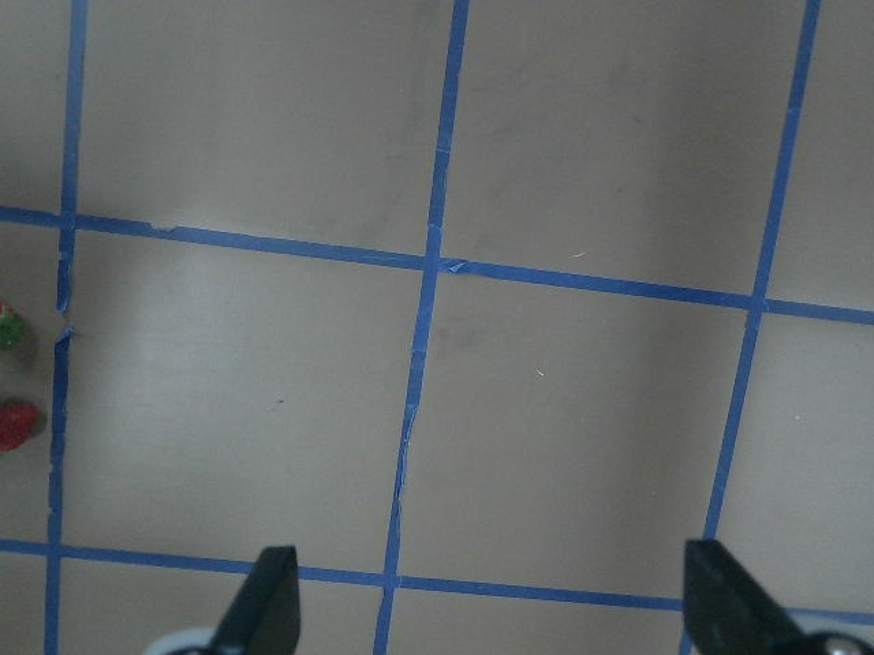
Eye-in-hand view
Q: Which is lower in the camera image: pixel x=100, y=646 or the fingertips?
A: pixel x=100, y=646
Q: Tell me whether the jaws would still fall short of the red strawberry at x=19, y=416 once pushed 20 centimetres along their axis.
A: yes
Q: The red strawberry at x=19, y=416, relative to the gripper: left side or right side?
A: left
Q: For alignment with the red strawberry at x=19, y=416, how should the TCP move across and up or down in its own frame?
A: left by 29.7 centimetres, down by 2.9 centimetres
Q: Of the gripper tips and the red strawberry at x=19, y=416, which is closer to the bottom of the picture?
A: the gripper tips
